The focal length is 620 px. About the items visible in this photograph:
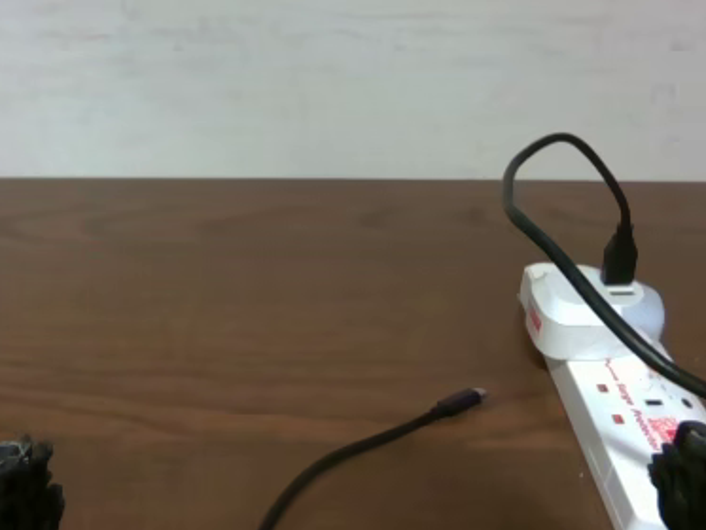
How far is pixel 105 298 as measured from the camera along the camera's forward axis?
43.1 centimetres

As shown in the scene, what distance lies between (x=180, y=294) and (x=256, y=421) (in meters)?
0.14

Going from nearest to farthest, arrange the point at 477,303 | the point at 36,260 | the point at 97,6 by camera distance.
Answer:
the point at 477,303, the point at 36,260, the point at 97,6

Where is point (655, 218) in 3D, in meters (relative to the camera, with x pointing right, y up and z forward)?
(0.269, 0.041, 0.549)

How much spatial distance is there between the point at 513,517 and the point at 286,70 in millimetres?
437

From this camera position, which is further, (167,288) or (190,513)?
(167,288)

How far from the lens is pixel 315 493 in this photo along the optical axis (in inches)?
11.41

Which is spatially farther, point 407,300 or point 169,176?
point 169,176

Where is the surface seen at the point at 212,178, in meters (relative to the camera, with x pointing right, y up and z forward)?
(-0.142, 0.087, 0.618)

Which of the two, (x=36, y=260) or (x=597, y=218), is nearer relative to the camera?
(x=36, y=260)

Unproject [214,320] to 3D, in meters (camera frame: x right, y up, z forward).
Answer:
(-0.092, -0.037, 0.407)

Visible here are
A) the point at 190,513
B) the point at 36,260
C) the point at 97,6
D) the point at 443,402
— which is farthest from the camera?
the point at 97,6

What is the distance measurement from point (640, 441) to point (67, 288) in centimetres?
38.1

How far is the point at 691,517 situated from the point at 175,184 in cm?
57.3

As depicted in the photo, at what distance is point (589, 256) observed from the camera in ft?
1.60

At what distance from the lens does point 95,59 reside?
0.56 m

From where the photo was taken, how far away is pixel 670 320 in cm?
41.6

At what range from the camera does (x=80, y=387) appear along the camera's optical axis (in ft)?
1.16

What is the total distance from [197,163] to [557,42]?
0.36 m

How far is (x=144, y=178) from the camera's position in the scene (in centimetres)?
61.7

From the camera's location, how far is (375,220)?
1.771 ft

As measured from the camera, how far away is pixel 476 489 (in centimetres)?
29.1

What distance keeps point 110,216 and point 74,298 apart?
0.428 ft
